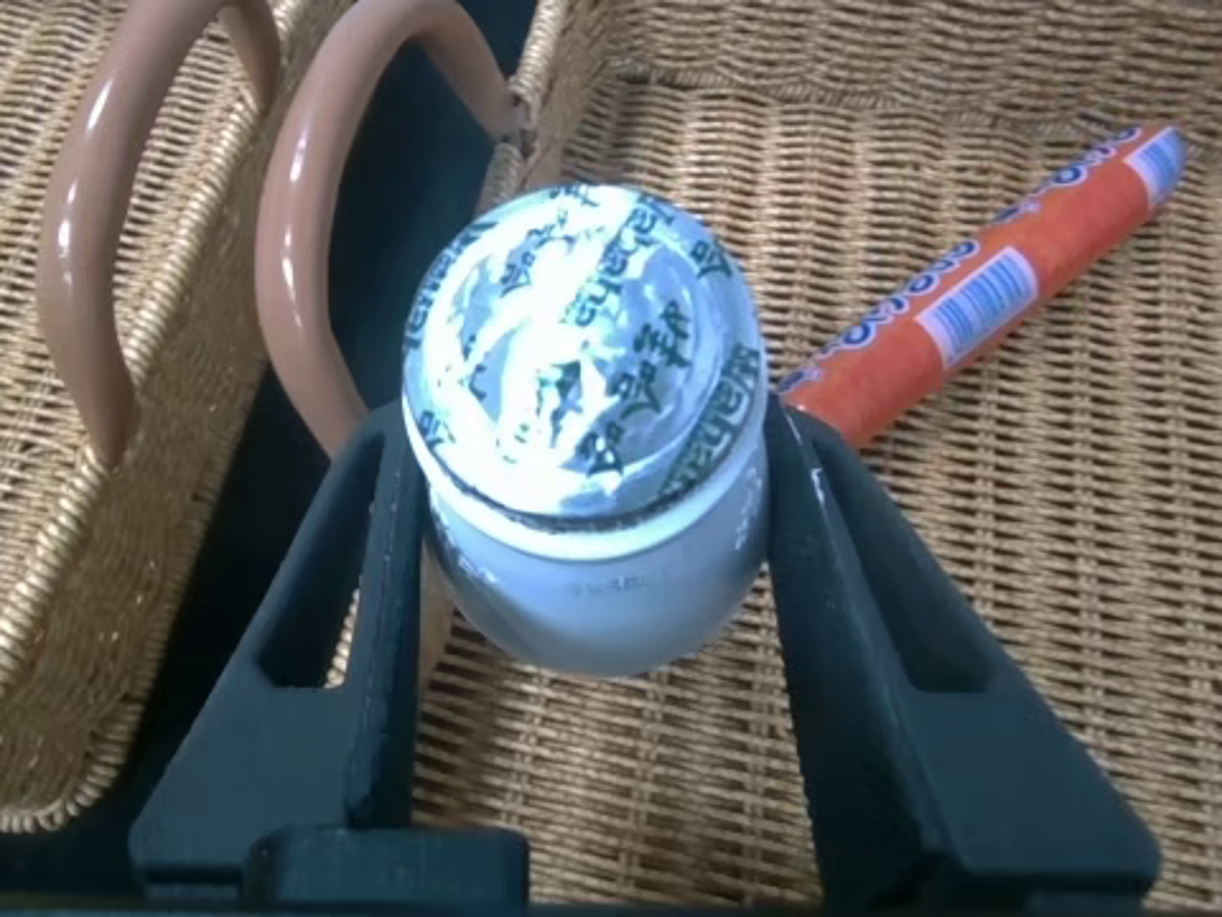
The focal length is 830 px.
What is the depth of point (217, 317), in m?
0.234
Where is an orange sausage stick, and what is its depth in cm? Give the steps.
Pixel: (994, 255)
Endpoints: (964, 243), (1022, 317)
Apparent size = sqrt((1022 - 964)^2 + (317 - 243)^2) = 94 px
True size ≈ 2.8 cm
Depth = focal length * true size / apparent size = 830 * 2.8 / 94 = 24.7 cm
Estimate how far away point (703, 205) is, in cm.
29.0
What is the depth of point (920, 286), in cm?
24.4
